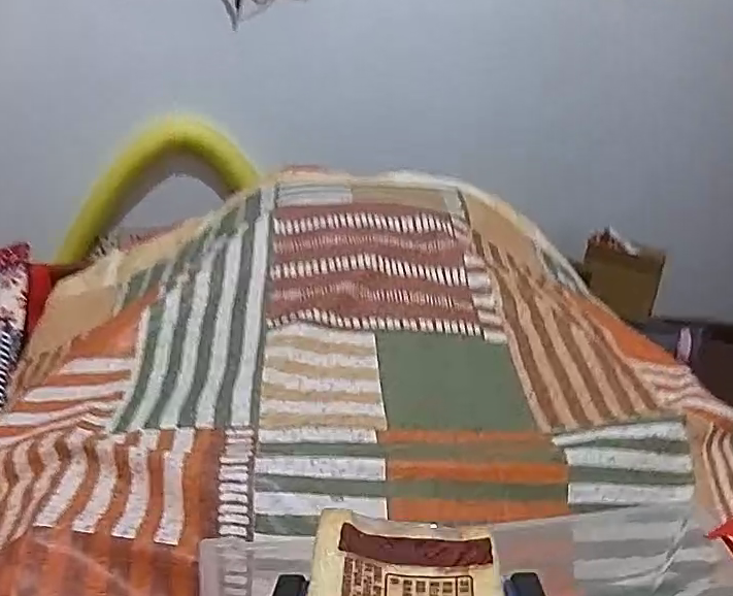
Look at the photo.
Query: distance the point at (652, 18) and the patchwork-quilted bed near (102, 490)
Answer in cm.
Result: 167.5
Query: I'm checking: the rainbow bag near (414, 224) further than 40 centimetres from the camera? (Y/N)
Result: Not found.
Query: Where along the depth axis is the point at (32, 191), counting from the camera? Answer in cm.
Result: 136.0
